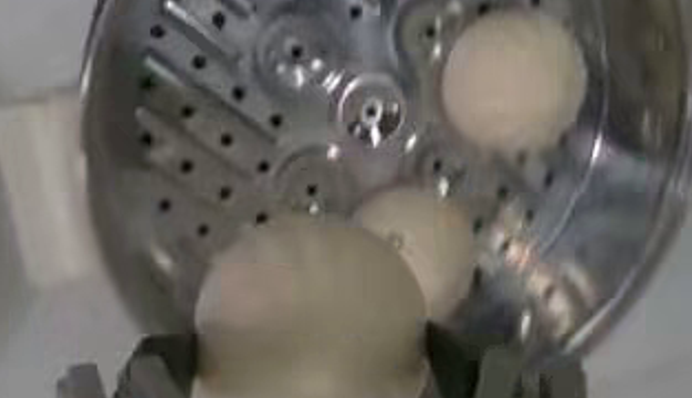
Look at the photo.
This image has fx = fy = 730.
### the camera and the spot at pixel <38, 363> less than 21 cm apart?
No

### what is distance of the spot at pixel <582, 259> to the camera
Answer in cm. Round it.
Depth: 42 cm.

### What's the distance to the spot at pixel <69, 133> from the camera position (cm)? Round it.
Its depth is about 30 cm.

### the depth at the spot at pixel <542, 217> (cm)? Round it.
Its depth is about 45 cm.

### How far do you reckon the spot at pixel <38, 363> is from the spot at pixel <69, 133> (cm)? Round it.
Just about 29 cm.

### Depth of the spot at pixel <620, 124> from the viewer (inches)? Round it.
Approximately 16 in.

